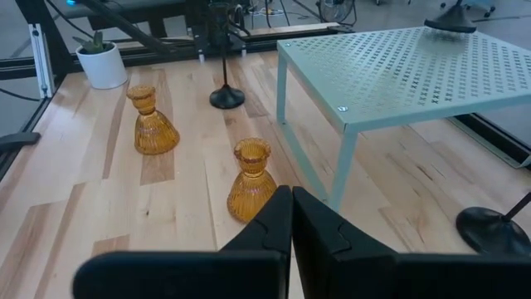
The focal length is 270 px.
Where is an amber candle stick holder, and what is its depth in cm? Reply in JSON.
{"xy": [253, 189], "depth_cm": 30.7}
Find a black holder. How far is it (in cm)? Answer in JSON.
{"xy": [489, 231], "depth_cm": 29.4}
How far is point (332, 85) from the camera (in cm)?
28.7
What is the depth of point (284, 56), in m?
0.366
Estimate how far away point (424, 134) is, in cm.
44.7
